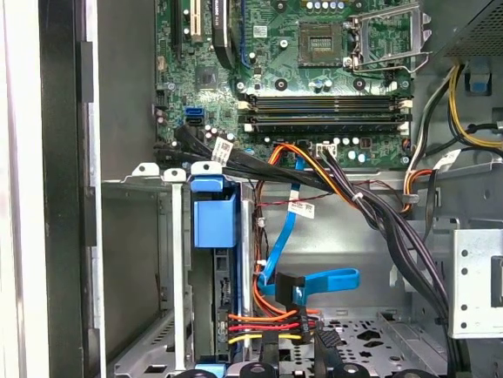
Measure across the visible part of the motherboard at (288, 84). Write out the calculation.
True size ≈ 24.7 cm
Edge pixels: (156, 84), (412, 84)
Size in pixels = 412 - 156 = 256 px
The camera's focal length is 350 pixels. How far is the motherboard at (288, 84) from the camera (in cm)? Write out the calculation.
Distance from the camera = focal length · true size / size in pixels = 350 · 24.7 / 256 = 33.8 cm
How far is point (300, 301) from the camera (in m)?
0.211
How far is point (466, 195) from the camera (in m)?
0.237
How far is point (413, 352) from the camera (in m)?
0.250
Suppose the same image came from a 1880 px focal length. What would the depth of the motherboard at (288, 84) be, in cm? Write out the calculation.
Distance from the camera = focal length · true size / size in pixels = 1880 · 24.7 / 256 = 181.4 cm
